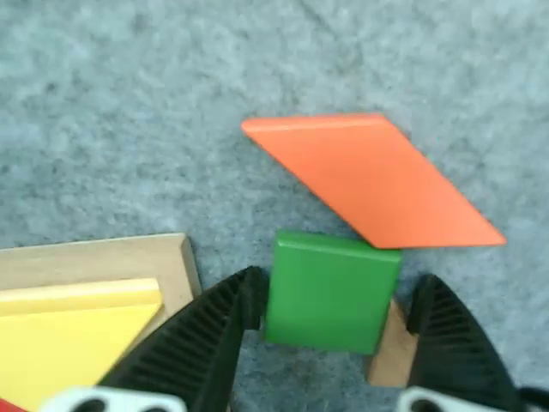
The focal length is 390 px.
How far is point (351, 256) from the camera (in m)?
0.106
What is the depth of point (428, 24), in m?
0.091
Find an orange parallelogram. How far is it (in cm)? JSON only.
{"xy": [373, 180], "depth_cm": 9.7}
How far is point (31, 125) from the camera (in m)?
0.103
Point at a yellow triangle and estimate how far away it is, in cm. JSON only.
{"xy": [69, 339], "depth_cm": 12.1}
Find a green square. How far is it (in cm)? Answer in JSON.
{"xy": [330, 293], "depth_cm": 11.0}
